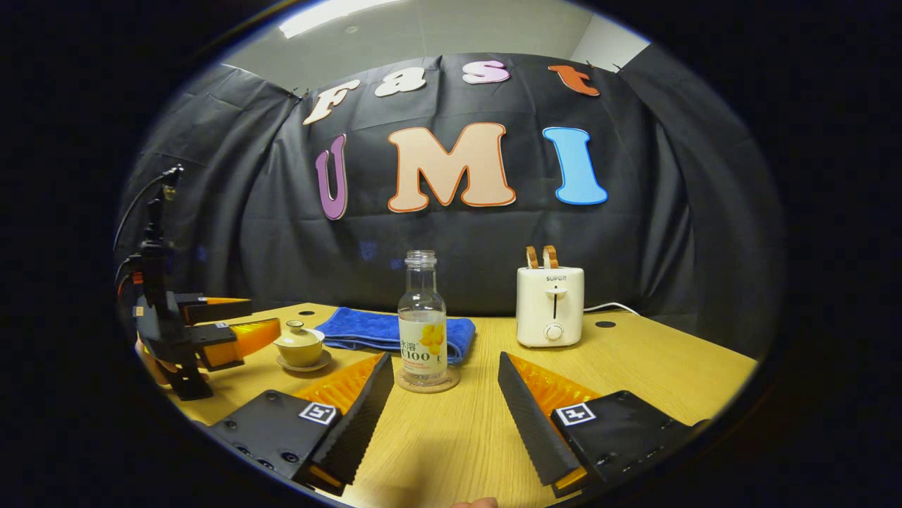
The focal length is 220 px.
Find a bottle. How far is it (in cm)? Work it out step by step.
Location: (421, 305)
Opposite edges: (399, 319), (445, 316)
Size in pixels = √((445 − 399)² + (319 − 316)²) = 46 px
True size ≈ 5.8 cm
Depth = focal length × true size ÷ size in pixels = 220 × 5.8 ÷ 46 = 27.7 cm
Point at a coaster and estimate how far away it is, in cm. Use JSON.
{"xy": [452, 375], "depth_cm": 29.9}
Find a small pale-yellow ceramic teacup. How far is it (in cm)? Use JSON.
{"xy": [299, 344], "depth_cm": 25.0}
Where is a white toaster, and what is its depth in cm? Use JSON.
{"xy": [550, 286], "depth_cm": 36.5}
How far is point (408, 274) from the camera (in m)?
0.28
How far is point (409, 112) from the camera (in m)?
0.63
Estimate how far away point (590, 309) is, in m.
0.56
